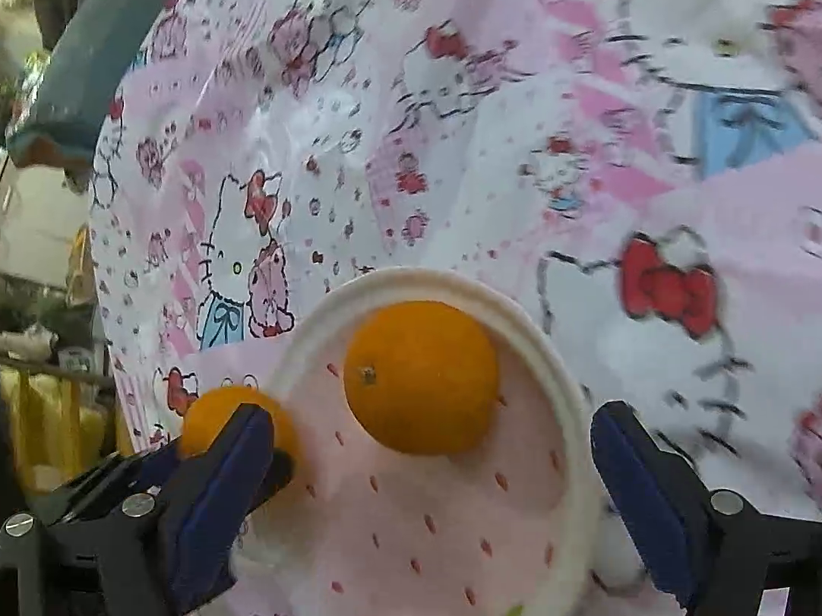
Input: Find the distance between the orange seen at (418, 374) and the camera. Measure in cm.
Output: roughly 16.7 centimeters
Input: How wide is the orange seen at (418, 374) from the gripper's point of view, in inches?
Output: roughly 2.4 inches
